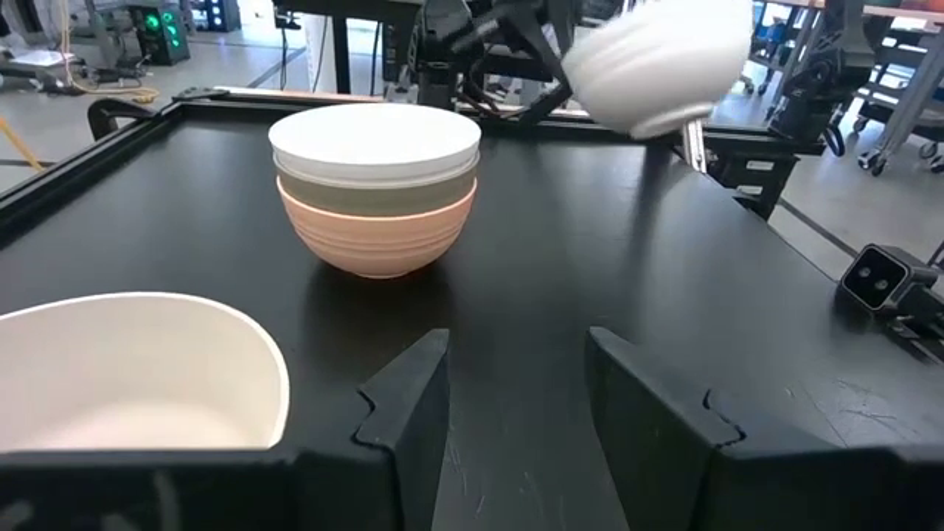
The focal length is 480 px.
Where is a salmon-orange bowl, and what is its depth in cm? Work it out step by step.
Position in the image: (378, 248)
Endpoints: (294, 227), (461, 230)
Apparent size = sqrt((461 - 294)**2 + (230 - 227)**2) = 167 px
Real size ~ 11.9 cm
Depth = focal length * real size / apparent size = 480 * 11.9 / 167 = 34.2 cm
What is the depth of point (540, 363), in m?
0.33
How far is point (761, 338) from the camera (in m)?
0.36
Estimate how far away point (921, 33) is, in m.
3.59
